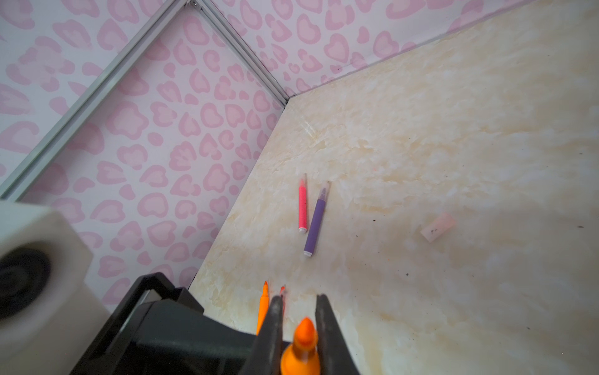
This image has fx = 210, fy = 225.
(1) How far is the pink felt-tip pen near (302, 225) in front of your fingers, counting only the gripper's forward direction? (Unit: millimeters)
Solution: 254 mm
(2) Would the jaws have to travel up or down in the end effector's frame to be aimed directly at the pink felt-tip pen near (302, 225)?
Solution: down
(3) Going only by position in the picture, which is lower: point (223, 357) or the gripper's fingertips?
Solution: point (223, 357)
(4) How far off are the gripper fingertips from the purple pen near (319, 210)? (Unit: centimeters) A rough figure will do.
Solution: 29 cm
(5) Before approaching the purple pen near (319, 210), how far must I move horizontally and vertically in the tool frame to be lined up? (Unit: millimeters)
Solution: right: 43 mm; down: 116 mm
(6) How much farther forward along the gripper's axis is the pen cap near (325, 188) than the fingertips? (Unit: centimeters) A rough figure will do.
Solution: 30 cm
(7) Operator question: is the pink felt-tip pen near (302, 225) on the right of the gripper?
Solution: yes
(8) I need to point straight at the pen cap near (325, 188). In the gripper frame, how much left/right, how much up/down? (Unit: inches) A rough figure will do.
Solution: right: 2 in; down: 4 in
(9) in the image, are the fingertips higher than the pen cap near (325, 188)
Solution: no
